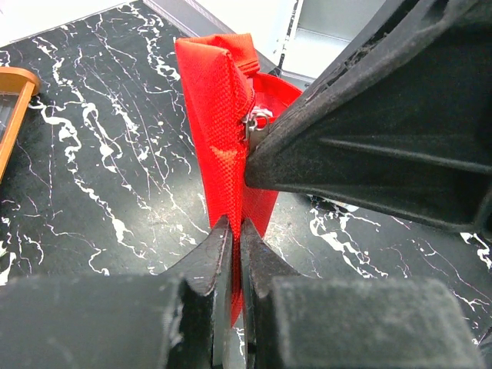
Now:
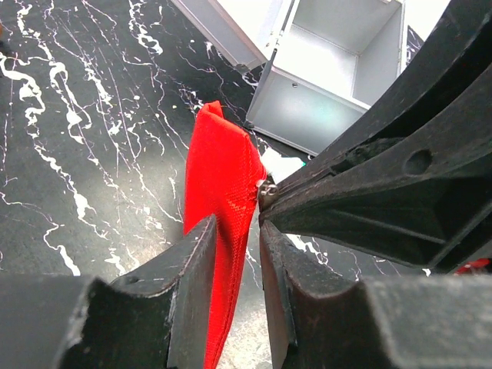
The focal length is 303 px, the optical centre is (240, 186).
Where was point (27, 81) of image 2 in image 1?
[64, 124]
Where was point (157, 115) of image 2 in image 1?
[181, 137]
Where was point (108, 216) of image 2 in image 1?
[145, 237]
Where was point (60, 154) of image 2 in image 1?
[97, 184]
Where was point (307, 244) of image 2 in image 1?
[345, 244]
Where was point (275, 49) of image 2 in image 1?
[283, 54]
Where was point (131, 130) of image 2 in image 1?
[158, 154]
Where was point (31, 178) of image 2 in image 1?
[74, 210]
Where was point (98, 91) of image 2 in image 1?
[126, 123]
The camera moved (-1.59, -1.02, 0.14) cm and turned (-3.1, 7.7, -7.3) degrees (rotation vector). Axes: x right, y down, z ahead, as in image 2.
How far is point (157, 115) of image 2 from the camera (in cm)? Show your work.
In image 1: (181, 137)
Lens distortion: small
With the camera's turn undone = (181, 137) rotated by (3.1, -7.7, 7.3) degrees = (145, 108)
Parallax in x = 145 - 157 = -12 px
Pixels from centre = 145 - 240 = -95 px
Depth = (focal length * move right - pixels from centre * move ahead) / parallax = (303 * (-1.59) - (-95) * 0.14) / (-12) = (-481.77 - (-13.3)) / (-12) = -468.47 / (-12) = 39.0 cm
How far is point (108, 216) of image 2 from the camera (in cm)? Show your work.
In image 1: (145, 237)
Lens distortion: small
With the camera's turn undone = (145, 237) rotated by (3.1, -7.7, 7.3) degrees = (94, 207)
Parallax in x = 94 - 108 = -14 px
Pixels from centre = 94 - 240 = -146 px
Depth = (focal length * move right - pixels from centre * move ahead) / parallax = (303 * (-1.59) - (-146) * 0.14) / (-14) = (-481.77 - (-20.44)) / (-14) = -461.33 / (-14) = 33.0 cm
